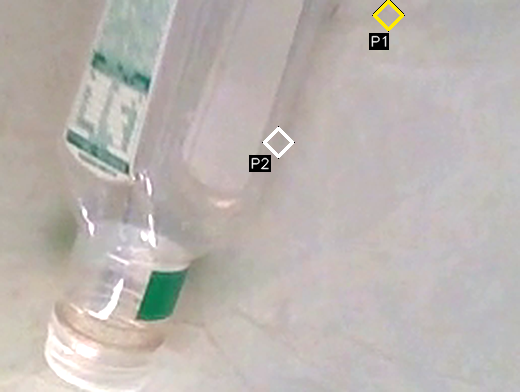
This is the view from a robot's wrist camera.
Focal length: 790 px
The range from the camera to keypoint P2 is 27.3 centimeters.
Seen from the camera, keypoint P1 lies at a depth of 25.0 centimeters.
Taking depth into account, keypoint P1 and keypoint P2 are 5.5 centimeters apart.
